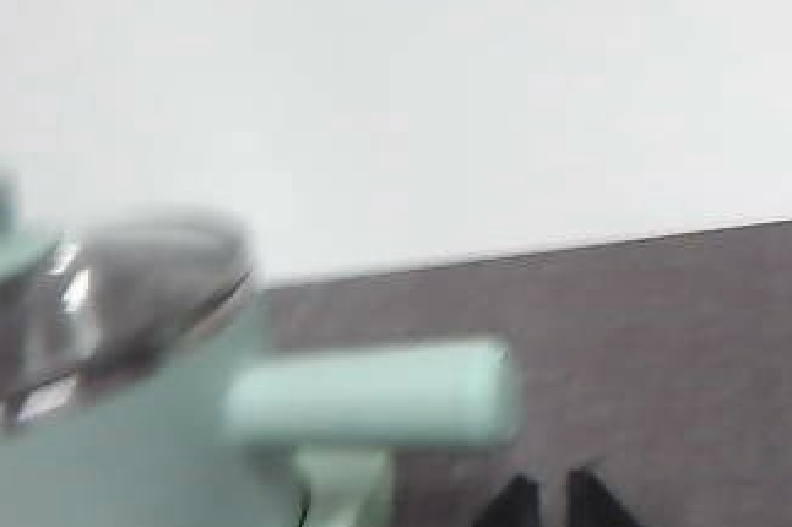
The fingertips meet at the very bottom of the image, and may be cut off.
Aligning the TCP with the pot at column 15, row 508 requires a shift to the left.
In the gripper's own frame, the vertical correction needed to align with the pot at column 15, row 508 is 4 inches down.
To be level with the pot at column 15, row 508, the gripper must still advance 5 inches.
